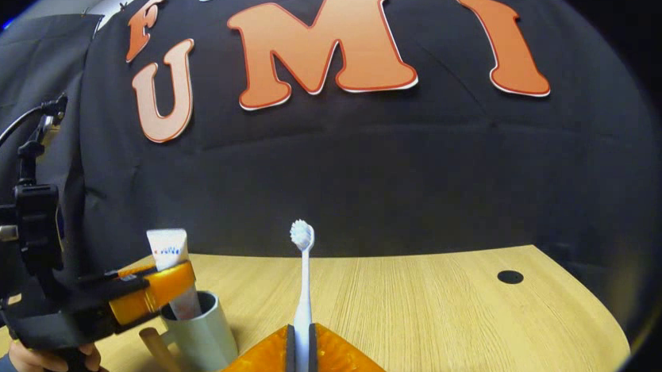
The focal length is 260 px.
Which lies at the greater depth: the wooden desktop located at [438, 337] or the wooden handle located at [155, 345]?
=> the wooden desktop
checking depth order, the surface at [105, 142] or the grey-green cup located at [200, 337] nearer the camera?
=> the grey-green cup located at [200, 337]
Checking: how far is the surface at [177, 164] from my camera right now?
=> 59.5 centimeters
